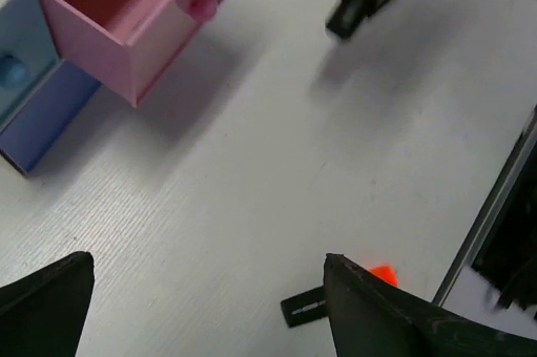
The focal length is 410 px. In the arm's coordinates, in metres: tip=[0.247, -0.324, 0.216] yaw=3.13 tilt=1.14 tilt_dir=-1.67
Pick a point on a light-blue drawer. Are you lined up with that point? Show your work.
Light-blue drawer: at (5, 59)
Where the gripper would land if lowered straight down: (172, 296)
Error right in the picture ≈ -0.108 m
Error up in the picture ≈ 0.125 m
Picture right, in the arm's axes = (cos(yaw), sin(yaw)) = (cos(3.13), sin(3.13)) = (-1.000, 0.012)
Picture up, in the arm's axes = (-sin(yaw), cos(yaw)) = (-0.012, -1.000)
Move = error right × picture right + error up × picture up = -0.108 × (-1.000, 0.012) + 0.125 × (-0.012, -1.000) = (0.106, -0.126) m
Target = tip + move = (0.247, -0.324) + (0.106, -0.126) = (0.353, -0.450) m
Distance to move = √(0.106² + (-0.126)²) = 0.165 m
Lined up (within 0.02 m)? 0.165 ≥ 0.02, so no
